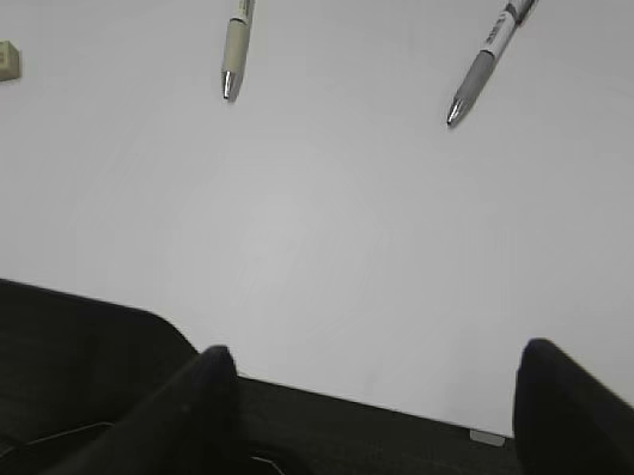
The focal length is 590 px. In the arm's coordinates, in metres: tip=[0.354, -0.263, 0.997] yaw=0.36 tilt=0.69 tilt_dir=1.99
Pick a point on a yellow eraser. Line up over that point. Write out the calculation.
Yellow eraser: at (8, 54)
Going straight down, the gripper lands at: (388, 411)
Offset right in the picture ≈ -0.234 m
Offset up in the picture ≈ 0.218 m
Picture right, in the arm's axes = (cos(yaw), sin(yaw)) = (cos(0.36), sin(0.36)) = (0.936, 0.352)
Picture up, in the arm's axes = (-sin(yaw), cos(yaw)) = (-0.352, 0.936)
Move = offset right × picture right + offset up × picture up = -0.234 × (0.936, 0.352) + 0.218 × (-0.352, 0.936) = (-0.296, 0.122) m
Target = tip + move = (0.354, -0.263) + (-0.296, 0.122) = (0.058, -0.141) m
Distance to move = √((-0.296)² + 0.122²) = 0.320 m
Lined up before moving (within 0.02 m)? 0.320 ≥ 0.02, so no
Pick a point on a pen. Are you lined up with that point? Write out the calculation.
Pen: at (467, 101)
Going straight down, the gripper lands at: (388, 411)
Offset right in the picture ≈ 0.050 m
Offset up in the picture ≈ 0.187 m
Picture right, in the arm's axes = (cos(yaw), sin(yaw)) = (cos(0.36), sin(0.36)) = (0.936, 0.352)
Picture up, in the arm's axes = (-sin(yaw), cos(yaw)) = (-0.352, 0.936)
Move = offset right × picture right + offset up × picture up = 0.050 × (0.936, 0.352) + 0.187 × (-0.352, 0.936) = (-0.019, 0.193) m
Target = tip + move = (0.354, -0.263) + (-0.019, 0.193) = (0.335, -0.070) m
Distance to move = √((-0.019)² + 0.193²) = 0.194 m
Lined up (within 0.02 m)? 0.194 ≥ 0.02, so no
